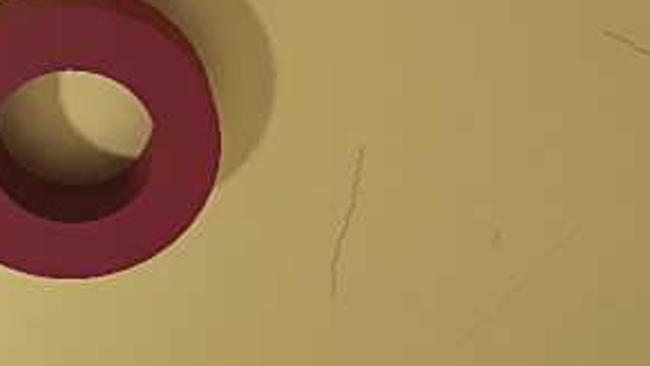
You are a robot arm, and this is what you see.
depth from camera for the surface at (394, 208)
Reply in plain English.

I'd say 253 mm.

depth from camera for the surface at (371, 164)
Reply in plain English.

I'd say 248 mm.

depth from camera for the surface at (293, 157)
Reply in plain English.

I'd say 244 mm.

